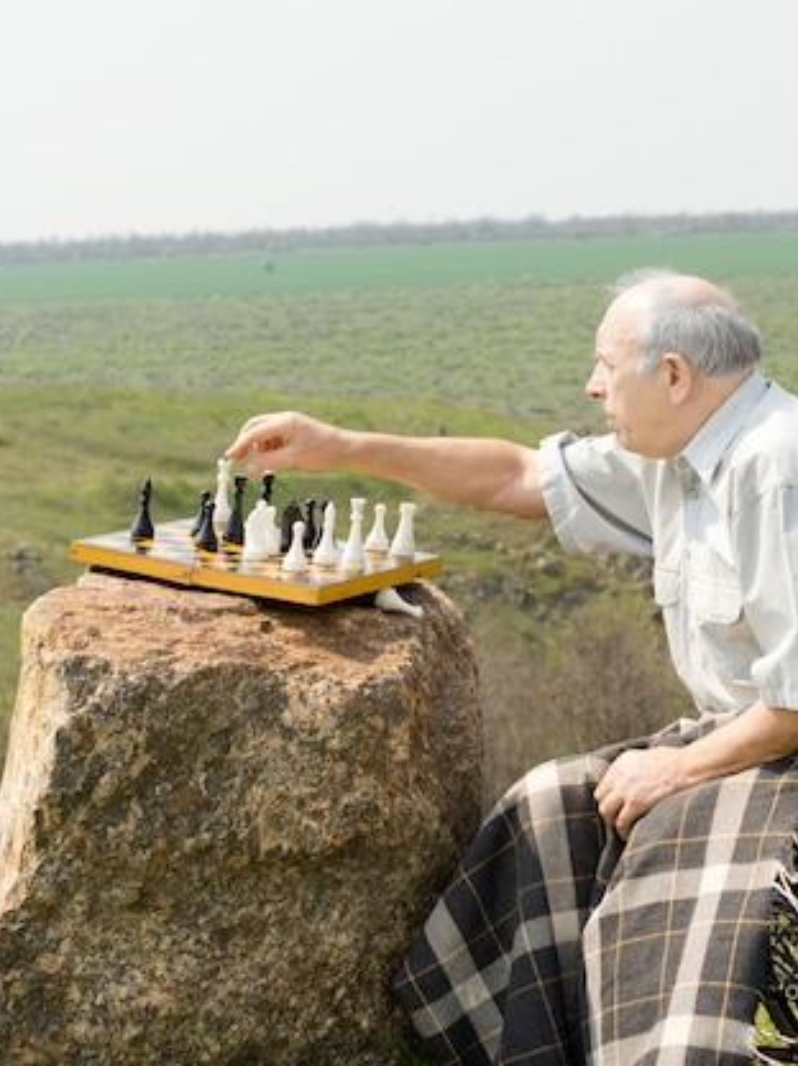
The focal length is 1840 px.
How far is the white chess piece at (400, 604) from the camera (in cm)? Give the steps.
Edge pixels: (380, 590), (418, 618)
Physical size ≈ 13.3 cm
Apparent size = sqrt((418 - 380)^2 + (618 - 590)^2) = 47 px
Depth = focal length * physical size / apparent size = 1840 * 13.3 / 47 = 520.7 cm
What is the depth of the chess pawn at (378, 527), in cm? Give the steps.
Edge pixels: (382, 502), (375, 552)
Physical size ≈ 14.6 cm
Apparent size = sqrt((382 - 375)^2 + (552 - 502)^2) = 50 px
Depth = focal length * physical size / apparent size = 1840 * 14.6 / 50 = 537.3 cm
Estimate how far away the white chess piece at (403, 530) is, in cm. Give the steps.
Edge pixels: (412, 502), (402, 558)
Physical size ≈ 16.3 cm
Apparent size = sqrt((412 - 402)^2 + (558 - 502)^2) = 57 px
Depth = focal length * physical size / apparent size = 1840 * 16.3 / 57 = 526.2 cm
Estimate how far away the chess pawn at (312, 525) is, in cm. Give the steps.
Edge pixels: (311, 496), (311, 553)
Physical size ≈ 16.3 cm
Apparent size = 553 - 496 = 57 px
Depth = focal length * physical size / apparent size = 1840 * 16.3 / 57 = 526.2 cm
